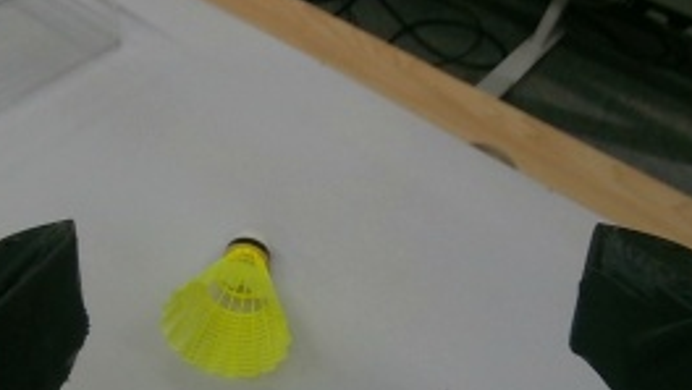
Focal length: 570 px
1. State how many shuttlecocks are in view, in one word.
One
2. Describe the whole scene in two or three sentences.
A yellow shuttlecock lies on a white surface with a wooden edge, between two dark gripper fingers. A clear plastic object is partly visible in the upper left corner. Beyond the edge, dark cables can be seen in the background.
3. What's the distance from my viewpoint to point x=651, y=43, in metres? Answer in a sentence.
Point x=651, y=43 lies at roughly 2.00 metres from the camera.
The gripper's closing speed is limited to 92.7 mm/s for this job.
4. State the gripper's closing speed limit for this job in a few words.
92.7 mm/s
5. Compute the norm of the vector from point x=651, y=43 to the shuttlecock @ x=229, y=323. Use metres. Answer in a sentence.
distance from point x=651, y=43 to the shuttlecock @ x=229, y=323 is roughly 2.07 metres
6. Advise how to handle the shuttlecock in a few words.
Grip gently, avoid crushing the skirt.
